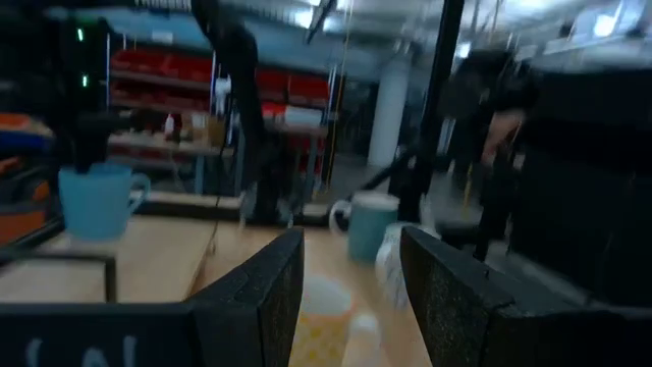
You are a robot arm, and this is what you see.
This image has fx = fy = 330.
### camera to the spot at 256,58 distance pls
64.4 cm

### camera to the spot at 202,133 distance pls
296.8 cm

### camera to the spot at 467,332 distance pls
6.7 cm

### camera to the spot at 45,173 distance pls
196.9 cm

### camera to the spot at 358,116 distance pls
436.3 cm

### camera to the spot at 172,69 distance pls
364.6 cm

